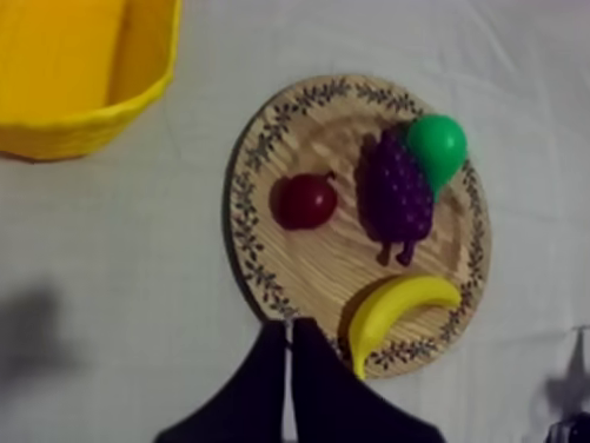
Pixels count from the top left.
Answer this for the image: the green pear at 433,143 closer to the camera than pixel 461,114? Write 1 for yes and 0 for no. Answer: 1
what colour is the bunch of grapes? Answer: dark purple
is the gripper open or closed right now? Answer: it looks closed, or very nearly, with just a thin gap between the fingers.
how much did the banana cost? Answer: i can't tell its price from a photo.
